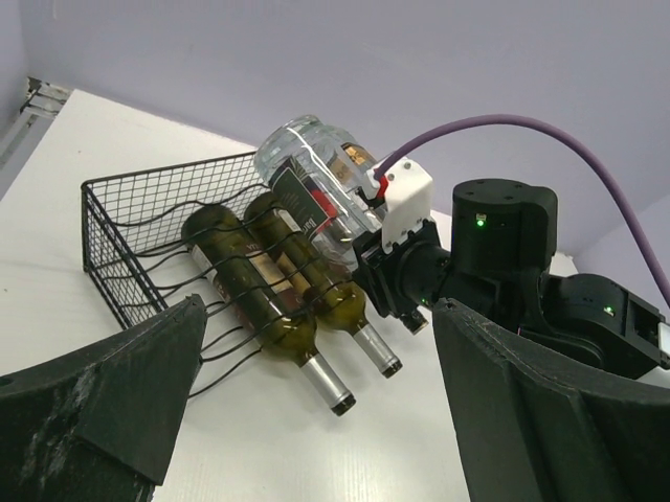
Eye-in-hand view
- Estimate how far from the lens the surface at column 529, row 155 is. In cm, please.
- Roughly 78.0 cm.
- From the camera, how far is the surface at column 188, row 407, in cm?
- Approximately 42.9 cm.
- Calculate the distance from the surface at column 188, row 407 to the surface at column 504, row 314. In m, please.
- That's roughly 0.329 m.
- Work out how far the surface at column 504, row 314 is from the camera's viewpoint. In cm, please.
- About 30.4 cm from the camera.
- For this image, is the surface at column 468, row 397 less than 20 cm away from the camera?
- yes
